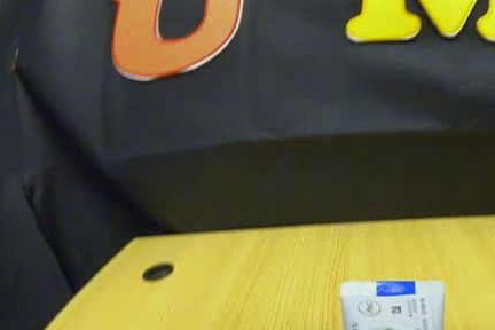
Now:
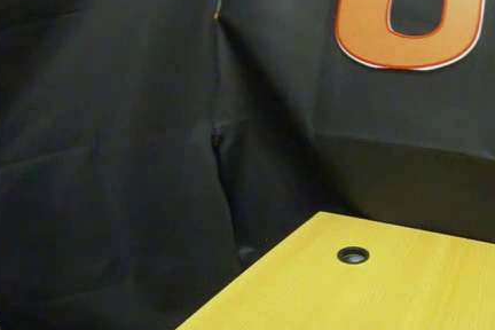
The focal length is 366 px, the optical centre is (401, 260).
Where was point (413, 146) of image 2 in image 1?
[193, 146]
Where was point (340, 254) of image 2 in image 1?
[146, 275]
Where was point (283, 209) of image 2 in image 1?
[103, 245]
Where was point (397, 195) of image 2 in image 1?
[193, 201]
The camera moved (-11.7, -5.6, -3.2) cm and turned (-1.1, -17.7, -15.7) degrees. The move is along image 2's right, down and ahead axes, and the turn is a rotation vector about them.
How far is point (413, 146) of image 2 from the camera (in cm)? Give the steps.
In image 1: (193, 146)
Lens distortion: too large to triangulate
Depth by eye ≈ 57.0 cm
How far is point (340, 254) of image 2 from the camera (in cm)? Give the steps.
In image 1: (146, 275)
Lens distortion: too large to triangulate
Depth by eye ≈ 55.1 cm
